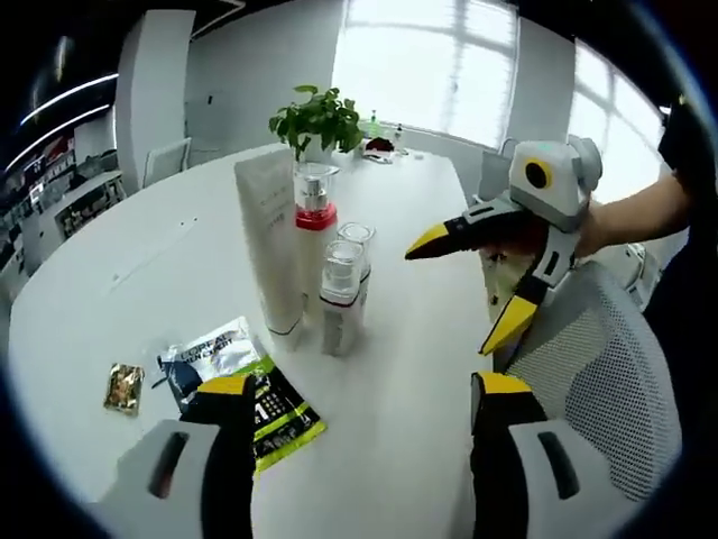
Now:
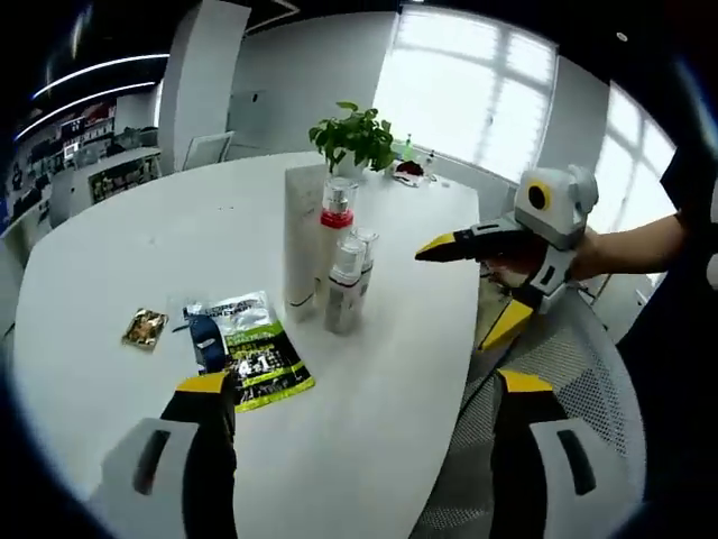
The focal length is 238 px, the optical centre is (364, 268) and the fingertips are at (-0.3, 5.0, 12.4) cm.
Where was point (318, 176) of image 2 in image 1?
[281, 167]
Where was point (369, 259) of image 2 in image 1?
[367, 264]
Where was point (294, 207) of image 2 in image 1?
[257, 211]
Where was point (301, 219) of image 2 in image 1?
[269, 228]
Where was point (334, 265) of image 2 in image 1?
[325, 280]
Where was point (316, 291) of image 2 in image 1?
[305, 309]
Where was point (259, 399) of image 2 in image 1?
[268, 457]
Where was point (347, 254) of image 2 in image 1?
[339, 265]
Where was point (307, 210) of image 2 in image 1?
[276, 216]
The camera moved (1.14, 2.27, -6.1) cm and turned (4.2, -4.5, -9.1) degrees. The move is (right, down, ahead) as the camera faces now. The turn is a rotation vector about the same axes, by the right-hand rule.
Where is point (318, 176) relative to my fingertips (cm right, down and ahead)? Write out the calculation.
Match in image 1: (281, 167)
Lens distortion: too large to triangulate
Depth ≈ 21.6 cm
Right of the camera ≈ -4.5 cm
Down from the camera ≈ -8.9 cm
Offset = (right, down, depth) - fingertips = (-4.5, -8.9, 21.6) - (-0.3, 5.0, 12.4) = (-4.2, -13.9, 9.2) cm
If I closed now, would that point be between the fingertips? no
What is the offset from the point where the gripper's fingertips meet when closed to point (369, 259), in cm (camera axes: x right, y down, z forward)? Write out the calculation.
Match in image 1: (367, 264)
Lens distortion: small
Without the rotation = (367, 264) rotated by (-4.2, 4.5, 9.1) degrees = (385, 283)
Shift in y = 283 - 259 = 24 px
Pixels from centre = 283 - 268 = 15 px
Depth = (focal length × move down - pixels from centre × move ahead) / shift = (238 × 2.27 - 15 × (-6.1)) / 24 = (540.26 - (-91.5)) / 24 = 631.76 / 24 = 26.3 cm
Right of the camera = (x - centre x) × depth / focal length = (369 - 364) × 26.3 / 238 = 0.6 cm
Down from the camera = (y - centre y) × depth / focal length = (259 - 268) × 26.3 / 238 = -1.0 cm
Offset = (right, down, depth) - fingertips = (0.6, -1.0, 26.3) - (-0.3, 5.0, 12.4) = (0.9, -6.0, 13.9) cm
If I closed now, would that point be between the fingertips? no
